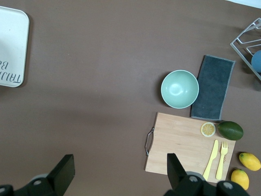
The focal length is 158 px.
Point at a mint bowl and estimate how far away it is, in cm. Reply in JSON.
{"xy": [179, 89], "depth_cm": 58.1}
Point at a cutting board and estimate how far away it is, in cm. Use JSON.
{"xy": [183, 143], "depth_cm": 60.3}
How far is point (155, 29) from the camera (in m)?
0.566
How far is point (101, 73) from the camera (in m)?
0.574
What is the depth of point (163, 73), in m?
0.584
